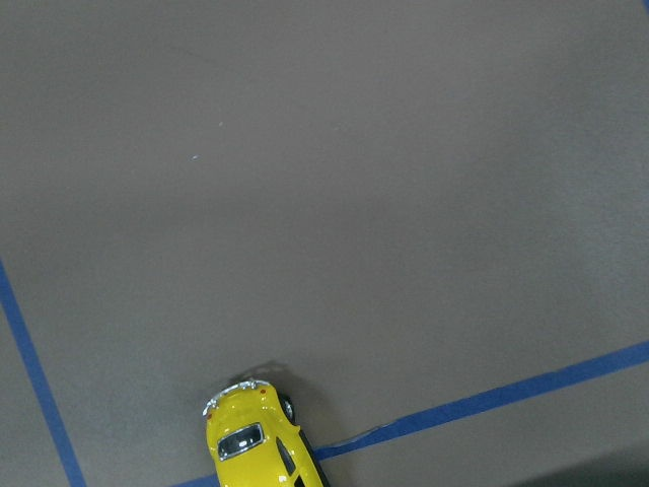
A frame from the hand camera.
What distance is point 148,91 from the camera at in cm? 27.0 centimeters
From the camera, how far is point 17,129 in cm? 28.0 centimeters
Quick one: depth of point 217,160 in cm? 26.6 centimeters
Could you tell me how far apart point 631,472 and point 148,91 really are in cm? 33.6 centimeters
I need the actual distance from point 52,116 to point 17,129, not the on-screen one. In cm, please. 2.4 centimeters
